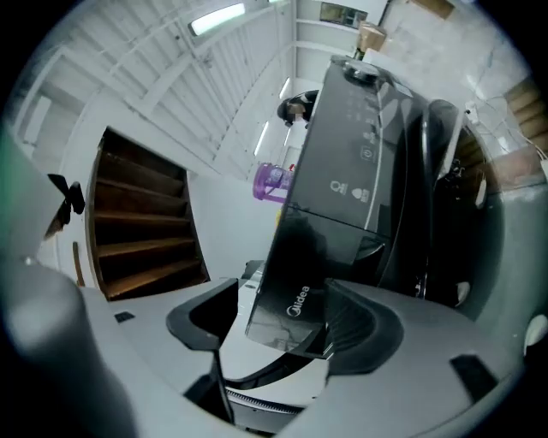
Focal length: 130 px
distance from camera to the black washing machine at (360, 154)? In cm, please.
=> 12.4 centimetres.
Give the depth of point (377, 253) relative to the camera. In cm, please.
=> 12.8 centimetres.
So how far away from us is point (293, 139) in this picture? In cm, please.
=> 581.3 centimetres.
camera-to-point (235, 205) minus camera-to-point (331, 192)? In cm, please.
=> 149.0 centimetres.
